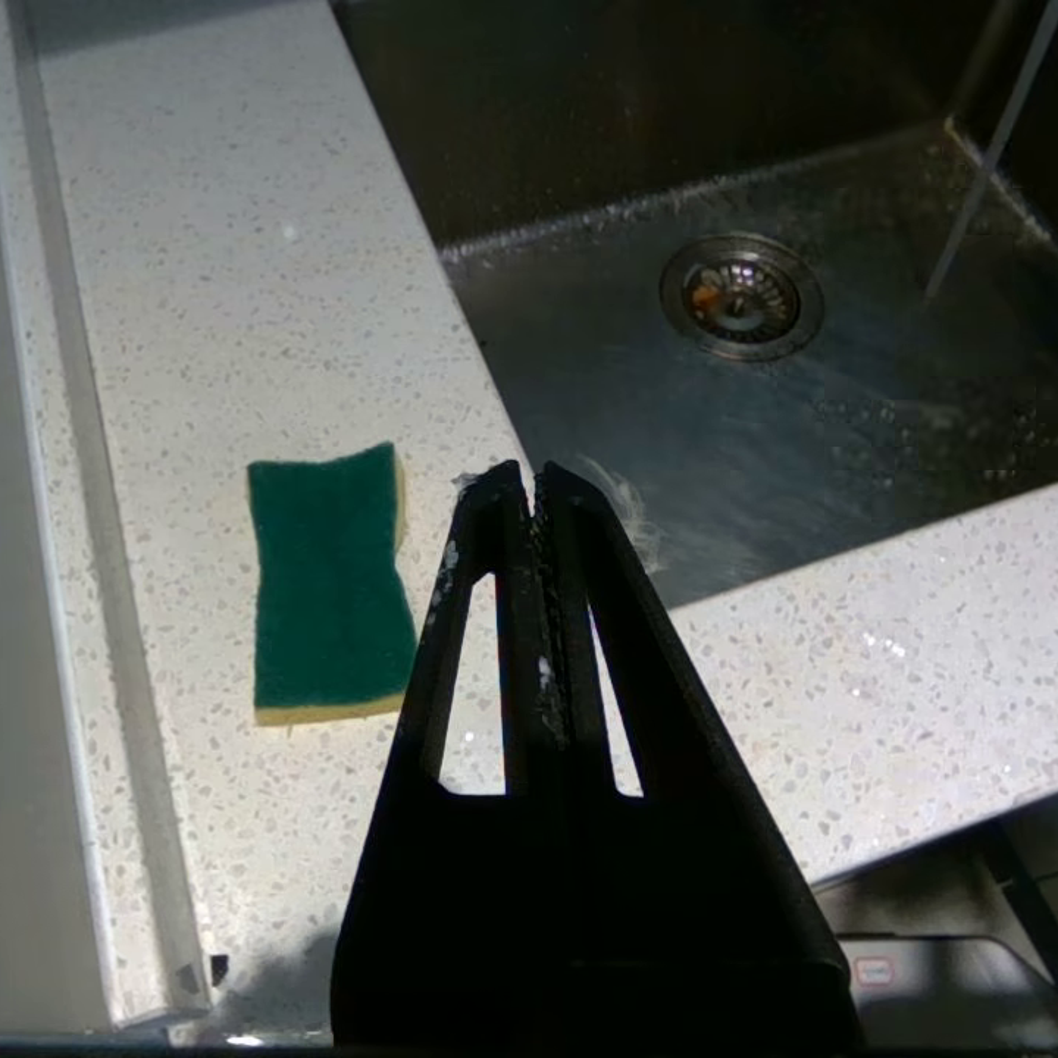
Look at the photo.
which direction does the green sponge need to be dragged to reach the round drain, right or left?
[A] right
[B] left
A
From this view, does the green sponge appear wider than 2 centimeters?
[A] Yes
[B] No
A
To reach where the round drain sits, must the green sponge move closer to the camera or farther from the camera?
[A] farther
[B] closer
A
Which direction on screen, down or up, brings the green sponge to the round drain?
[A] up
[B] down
A
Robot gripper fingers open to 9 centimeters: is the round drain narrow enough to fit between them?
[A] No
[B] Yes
A
